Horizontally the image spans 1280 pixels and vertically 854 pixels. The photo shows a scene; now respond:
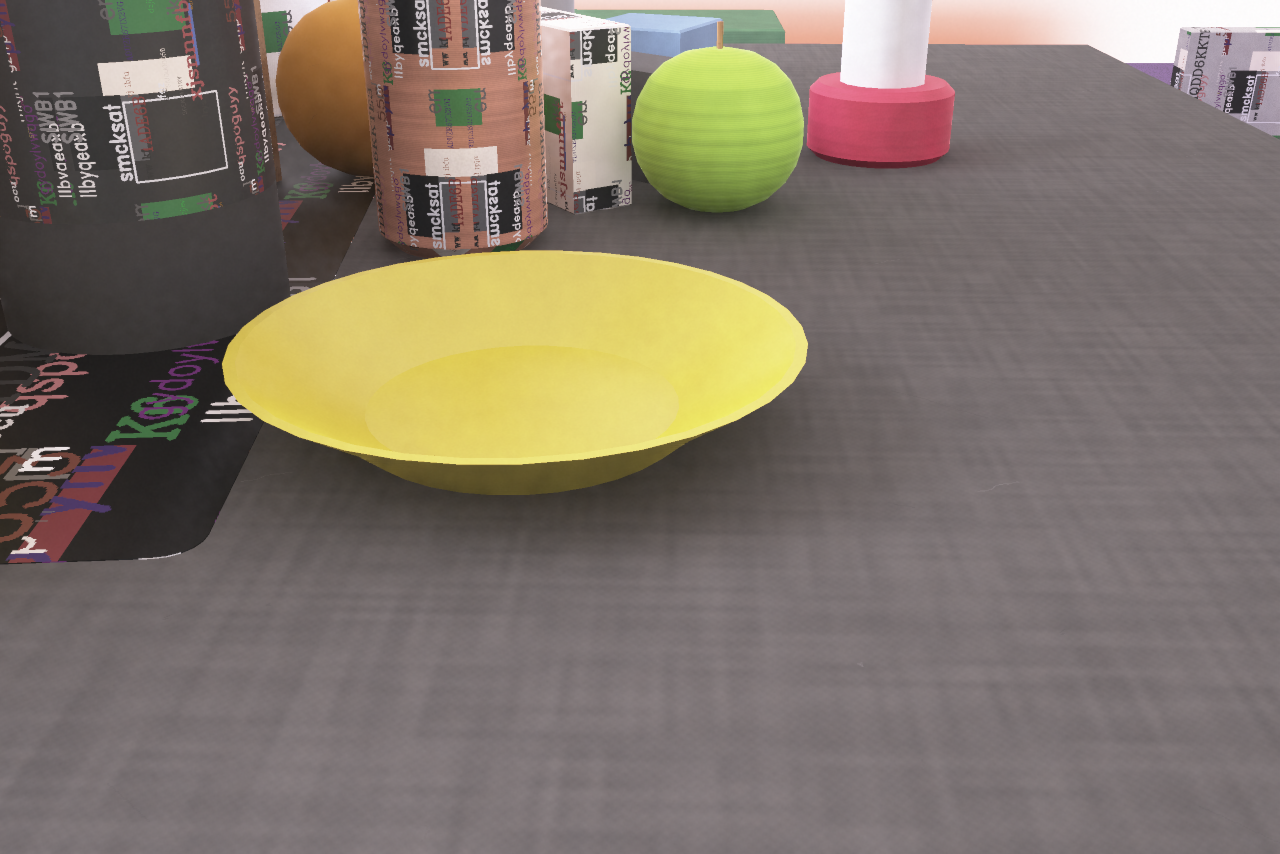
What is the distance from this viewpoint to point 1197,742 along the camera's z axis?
0.21 m

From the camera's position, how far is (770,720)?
215 millimetres

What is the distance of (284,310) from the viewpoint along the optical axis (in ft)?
1.11

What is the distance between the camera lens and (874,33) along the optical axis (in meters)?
0.57

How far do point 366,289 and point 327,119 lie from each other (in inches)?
7.61

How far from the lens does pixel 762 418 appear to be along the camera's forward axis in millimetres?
328

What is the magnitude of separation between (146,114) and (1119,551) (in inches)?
10.94

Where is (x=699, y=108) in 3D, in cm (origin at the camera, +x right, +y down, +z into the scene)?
(2.3, -12.1, 47.1)

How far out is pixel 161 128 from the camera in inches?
13.72

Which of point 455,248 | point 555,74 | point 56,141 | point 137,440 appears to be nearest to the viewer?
point 137,440

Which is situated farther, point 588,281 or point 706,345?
point 588,281

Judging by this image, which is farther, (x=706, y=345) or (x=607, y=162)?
(x=607, y=162)

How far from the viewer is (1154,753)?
0.21 meters

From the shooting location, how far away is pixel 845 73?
0.59 m

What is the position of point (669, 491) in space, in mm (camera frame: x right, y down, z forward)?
(7, 15, 291)

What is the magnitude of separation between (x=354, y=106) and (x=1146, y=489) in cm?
36.3

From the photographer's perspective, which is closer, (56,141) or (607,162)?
(56,141)

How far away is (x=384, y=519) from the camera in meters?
0.28

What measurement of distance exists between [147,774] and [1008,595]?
0.16m

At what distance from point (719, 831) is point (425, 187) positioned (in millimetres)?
300

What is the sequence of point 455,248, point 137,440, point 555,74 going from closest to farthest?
point 137,440 < point 455,248 < point 555,74

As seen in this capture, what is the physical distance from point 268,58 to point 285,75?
0.16 meters

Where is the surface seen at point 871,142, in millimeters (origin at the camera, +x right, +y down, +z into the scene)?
(107, -132, 573)
